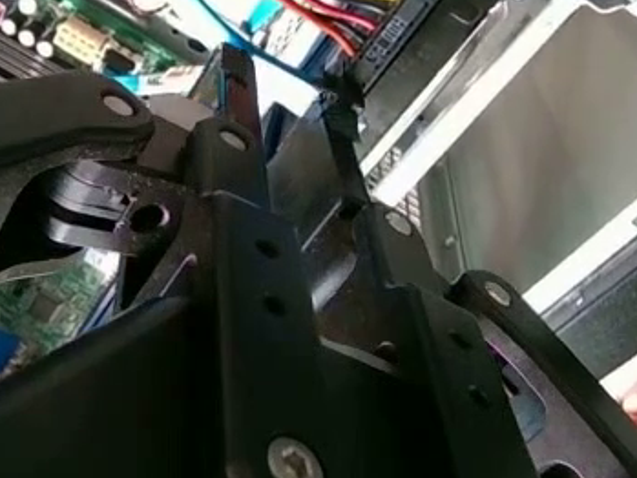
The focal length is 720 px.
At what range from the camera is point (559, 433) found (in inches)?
4.30

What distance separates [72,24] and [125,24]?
0.024 m

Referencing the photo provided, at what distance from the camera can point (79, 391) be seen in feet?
0.227

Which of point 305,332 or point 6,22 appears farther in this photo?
point 6,22

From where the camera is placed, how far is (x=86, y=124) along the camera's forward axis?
0.098m

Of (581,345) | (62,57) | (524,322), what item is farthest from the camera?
(62,57)

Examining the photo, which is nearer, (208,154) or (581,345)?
(208,154)

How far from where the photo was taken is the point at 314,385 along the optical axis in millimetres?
77

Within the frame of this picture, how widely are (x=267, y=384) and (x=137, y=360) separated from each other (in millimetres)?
14

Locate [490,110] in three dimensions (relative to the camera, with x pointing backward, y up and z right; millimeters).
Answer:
(-318, 56, 73)

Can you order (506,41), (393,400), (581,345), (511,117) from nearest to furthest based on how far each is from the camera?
(393,400), (506,41), (581,345), (511,117)

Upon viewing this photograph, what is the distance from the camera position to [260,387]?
72mm

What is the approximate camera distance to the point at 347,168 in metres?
0.137

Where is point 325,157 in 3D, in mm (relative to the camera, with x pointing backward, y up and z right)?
(-139, 16, 1)

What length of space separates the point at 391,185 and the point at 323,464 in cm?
12.1

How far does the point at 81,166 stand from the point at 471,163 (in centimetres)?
23.0

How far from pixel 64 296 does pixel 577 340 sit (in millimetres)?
311

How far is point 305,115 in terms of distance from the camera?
156mm

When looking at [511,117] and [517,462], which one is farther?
[511,117]

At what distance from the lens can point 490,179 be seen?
286 millimetres

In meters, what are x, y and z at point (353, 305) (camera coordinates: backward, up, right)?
(-0.115, -0.010, 0.005)

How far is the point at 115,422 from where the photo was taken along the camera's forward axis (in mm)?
69

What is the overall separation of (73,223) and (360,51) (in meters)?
0.076
